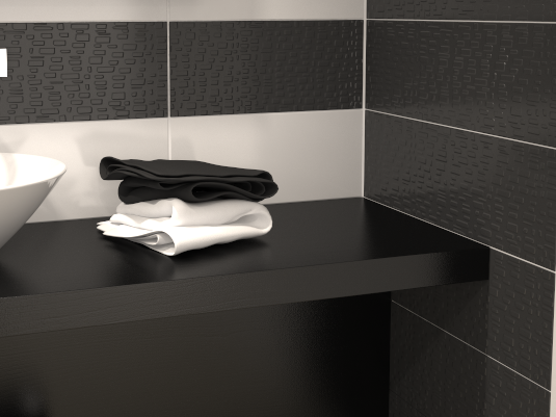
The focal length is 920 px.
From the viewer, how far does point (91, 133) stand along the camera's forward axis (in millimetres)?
2567

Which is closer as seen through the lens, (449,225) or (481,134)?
(481,134)

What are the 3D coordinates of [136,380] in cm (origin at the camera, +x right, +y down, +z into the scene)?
(-39, 47, 257)

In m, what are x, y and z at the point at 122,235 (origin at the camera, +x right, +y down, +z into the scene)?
(-0.39, 0.07, 2.32)

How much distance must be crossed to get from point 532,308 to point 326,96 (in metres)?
0.94

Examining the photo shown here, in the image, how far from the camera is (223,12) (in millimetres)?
2650

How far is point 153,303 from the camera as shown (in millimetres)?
2035

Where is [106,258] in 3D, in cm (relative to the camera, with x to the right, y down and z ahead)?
(-41, 12, 221)

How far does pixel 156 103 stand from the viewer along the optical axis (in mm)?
2624

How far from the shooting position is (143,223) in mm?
2336

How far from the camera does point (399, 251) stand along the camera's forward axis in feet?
7.58

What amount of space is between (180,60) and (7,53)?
1.61 feet

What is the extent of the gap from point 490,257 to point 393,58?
677 mm

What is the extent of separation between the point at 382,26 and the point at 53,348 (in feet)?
4.33

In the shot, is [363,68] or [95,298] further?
[363,68]

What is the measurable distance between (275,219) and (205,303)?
59 cm

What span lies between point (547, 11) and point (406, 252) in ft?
2.15

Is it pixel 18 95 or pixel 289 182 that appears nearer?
pixel 18 95

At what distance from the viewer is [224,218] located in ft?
7.68

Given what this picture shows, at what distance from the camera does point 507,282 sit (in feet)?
7.59

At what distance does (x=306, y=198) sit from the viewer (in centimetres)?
288

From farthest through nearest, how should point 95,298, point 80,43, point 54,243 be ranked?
point 80,43 → point 54,243 → point 95,298

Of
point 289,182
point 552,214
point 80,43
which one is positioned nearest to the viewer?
point 552,214
